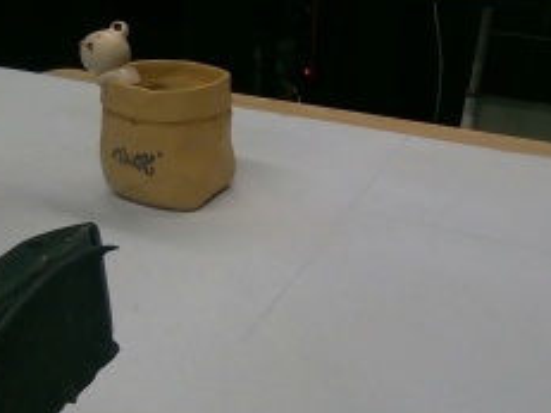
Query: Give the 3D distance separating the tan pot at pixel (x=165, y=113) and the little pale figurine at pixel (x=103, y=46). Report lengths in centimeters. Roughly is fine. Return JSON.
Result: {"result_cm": 5}
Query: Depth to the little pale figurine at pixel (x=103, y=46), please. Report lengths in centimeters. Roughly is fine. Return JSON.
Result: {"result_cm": 29}
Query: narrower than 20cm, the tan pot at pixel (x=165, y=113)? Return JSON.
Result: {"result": true}
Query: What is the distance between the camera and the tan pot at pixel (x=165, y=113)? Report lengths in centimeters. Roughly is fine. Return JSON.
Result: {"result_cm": 29}
